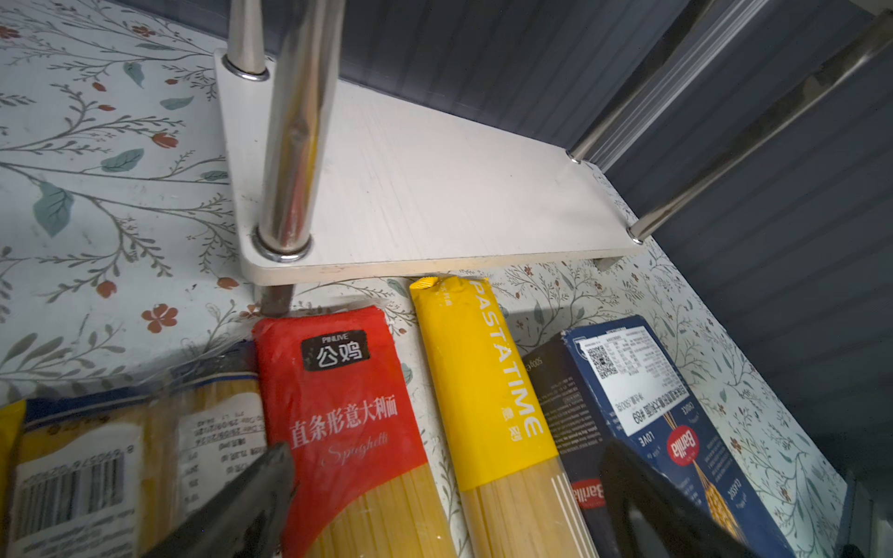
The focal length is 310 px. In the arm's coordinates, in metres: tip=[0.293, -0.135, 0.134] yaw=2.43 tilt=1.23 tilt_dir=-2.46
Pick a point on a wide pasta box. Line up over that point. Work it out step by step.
Wide pasta box: pixel (609, 384)
Where the gripper would land: (362, 507)
Error right in the picture ≈ 0.158 m
Error up in the picture ≈ 0.072 m
Picture right, in the arm's axes = (cos(yaw), sin(yaw)) = (cos(2.43), sin(2.43)) = (-0.757, 0.653)
Picture up, in the arm's axes = (-sin(yaw), cos(yaw)) = (-0.653, -0.757)
Move = error right × picture right + error up × picture up = 0.158 × (-0.757, 0.653) + 0.072 × (-0.653, -0.757) = (-0.167, 0.049) m
Goal = tip + move = (0.293, -0.135) + (-0.167, 0.049) = (0.126, -0.086) m
Length of the move = √((-0.167)² + 0.049²) = 0.174 m
Already lined up (within 0.02 m)? 0.174 ≥ 0.02, so no
